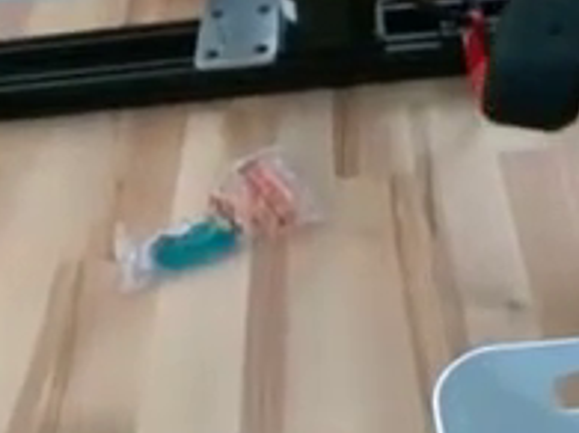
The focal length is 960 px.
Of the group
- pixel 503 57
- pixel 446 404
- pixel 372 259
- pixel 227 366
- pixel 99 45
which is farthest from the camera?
pixel 99 45

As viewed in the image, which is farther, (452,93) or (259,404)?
(452,93)

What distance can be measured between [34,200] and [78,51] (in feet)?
0.47

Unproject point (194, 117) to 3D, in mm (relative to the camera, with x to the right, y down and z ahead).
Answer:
(-58, -58, 589)

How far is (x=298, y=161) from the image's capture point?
0.54 meters

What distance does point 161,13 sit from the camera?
0.69 m

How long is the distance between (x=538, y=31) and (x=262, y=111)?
22.3 cm

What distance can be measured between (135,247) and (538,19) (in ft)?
0.74

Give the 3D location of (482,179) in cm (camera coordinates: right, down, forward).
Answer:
(10.0, -1.8, 50.9)

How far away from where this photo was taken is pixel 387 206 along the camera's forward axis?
0.50 m

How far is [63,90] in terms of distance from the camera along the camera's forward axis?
606mm

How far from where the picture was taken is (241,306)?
450 millimetres

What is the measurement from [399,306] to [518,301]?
5.3 centimetres

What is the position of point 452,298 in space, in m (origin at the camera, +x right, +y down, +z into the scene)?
(0.074, 0.038, 0.441)

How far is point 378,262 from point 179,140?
0.17m

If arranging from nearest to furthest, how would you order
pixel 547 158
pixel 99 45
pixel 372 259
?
pixel 372 259 < pixel 547 158 < pixel 99 45

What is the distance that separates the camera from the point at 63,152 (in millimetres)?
575

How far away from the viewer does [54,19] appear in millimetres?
700

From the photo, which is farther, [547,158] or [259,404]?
[547,158]

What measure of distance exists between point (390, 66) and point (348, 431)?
0.909 feet

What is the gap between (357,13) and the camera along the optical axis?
1.930ft

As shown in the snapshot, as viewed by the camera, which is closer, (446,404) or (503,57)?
(446,404)

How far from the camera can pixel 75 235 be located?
1.672ft
